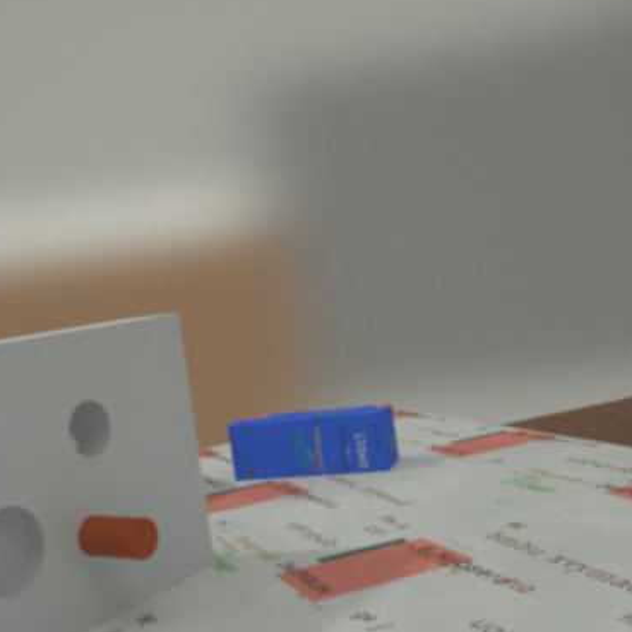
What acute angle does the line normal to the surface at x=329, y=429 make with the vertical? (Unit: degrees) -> 90
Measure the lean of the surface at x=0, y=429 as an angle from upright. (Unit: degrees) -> 0
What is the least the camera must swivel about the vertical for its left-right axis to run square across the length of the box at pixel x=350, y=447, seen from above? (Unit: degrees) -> 74
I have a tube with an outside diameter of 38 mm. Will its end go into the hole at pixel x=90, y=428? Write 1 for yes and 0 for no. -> 0
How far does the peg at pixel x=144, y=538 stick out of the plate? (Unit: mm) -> 29
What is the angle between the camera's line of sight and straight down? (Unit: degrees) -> 87
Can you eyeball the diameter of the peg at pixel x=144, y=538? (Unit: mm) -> 17
